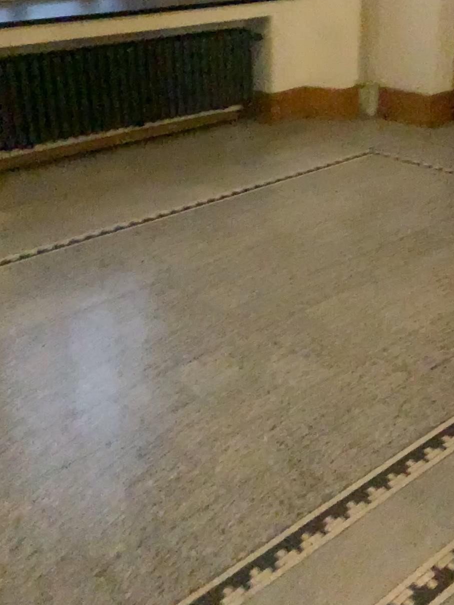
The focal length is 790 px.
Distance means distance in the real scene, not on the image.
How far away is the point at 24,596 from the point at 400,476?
3.23ft

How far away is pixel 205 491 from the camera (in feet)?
7.14

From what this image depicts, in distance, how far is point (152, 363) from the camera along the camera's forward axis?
9.12 ft

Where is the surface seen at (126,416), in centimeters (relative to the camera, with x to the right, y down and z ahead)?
(-31, 35, 251)

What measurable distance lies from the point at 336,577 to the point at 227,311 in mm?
1372

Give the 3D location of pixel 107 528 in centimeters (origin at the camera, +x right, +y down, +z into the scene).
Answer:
(-29, 56, 207)

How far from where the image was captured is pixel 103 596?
1.88 metres

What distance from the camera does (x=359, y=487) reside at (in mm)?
2155

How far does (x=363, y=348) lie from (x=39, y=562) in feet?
4.31

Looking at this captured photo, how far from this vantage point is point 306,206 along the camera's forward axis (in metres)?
4.09

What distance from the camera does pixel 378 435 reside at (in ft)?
7.73

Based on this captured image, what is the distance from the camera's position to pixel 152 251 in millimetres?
3642

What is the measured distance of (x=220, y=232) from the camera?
381cm

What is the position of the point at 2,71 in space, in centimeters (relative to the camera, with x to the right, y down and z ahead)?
(-125, -128, 438)

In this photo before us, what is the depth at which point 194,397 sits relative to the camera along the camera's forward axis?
8.47 ft

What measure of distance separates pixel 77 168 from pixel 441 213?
2178 mm
